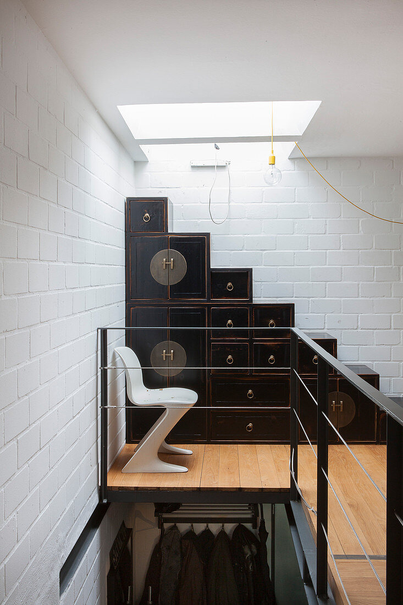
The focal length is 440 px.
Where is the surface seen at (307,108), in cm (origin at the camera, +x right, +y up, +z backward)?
(68, 125, -285)

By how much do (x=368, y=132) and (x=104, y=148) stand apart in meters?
1.78

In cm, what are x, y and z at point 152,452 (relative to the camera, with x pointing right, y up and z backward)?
(-32, -99, -289)

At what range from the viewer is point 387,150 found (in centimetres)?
347

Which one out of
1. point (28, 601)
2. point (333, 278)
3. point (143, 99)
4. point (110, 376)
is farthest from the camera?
point (333, 278)

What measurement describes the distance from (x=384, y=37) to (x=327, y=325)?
228cm

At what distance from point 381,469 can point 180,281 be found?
1.92 metres

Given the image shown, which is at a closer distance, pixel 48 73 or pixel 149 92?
pixel 48 73

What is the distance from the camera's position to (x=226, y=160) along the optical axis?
3.68m

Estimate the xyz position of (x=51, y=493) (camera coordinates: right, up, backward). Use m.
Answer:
(-0.66, -0.84, -1.95)

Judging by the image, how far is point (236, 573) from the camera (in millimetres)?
3207

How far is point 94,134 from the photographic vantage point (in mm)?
2607

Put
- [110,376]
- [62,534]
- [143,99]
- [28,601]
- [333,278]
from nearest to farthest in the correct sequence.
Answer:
[28,601]
[62,534]
[143,99]
[110,376]
[333,278]

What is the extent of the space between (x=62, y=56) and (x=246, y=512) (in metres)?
3.27

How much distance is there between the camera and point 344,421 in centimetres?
334

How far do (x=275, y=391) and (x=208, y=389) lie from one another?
514 millimetres

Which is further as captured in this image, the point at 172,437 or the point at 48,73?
the point at 172,437

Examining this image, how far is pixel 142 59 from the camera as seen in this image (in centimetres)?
204

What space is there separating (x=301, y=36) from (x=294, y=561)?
11.4 ft

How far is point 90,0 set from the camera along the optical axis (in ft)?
5.22

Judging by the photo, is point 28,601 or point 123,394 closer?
point 28,601

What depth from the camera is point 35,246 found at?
1777 millimetres

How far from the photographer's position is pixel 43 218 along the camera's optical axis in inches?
73.4
